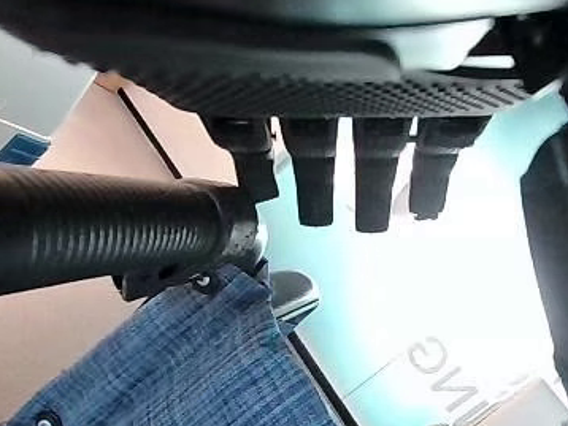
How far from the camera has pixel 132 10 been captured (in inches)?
2.15

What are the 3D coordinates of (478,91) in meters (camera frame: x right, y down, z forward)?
(0.031, -0.019, 0.076)

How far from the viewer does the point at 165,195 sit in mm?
129

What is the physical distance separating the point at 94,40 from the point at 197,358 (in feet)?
0.53

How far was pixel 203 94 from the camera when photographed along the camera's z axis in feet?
0.24

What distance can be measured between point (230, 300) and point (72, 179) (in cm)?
9.9

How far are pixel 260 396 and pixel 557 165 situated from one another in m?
0.15

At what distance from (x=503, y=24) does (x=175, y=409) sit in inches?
7.33

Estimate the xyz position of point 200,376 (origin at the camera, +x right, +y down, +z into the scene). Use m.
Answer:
(-0.033, 0.066, 0.194)

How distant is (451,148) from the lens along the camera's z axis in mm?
122

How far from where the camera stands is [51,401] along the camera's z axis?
9.03 inches

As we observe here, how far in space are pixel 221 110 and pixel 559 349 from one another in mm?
63

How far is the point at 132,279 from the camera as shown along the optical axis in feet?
0.45

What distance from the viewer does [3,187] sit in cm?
9.4

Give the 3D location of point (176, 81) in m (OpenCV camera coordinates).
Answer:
(-0.013, -0.017, 0.068)

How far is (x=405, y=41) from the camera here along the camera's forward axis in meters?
0.06

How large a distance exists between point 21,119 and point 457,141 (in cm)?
56.4

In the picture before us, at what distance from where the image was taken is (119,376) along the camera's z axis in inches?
8.51
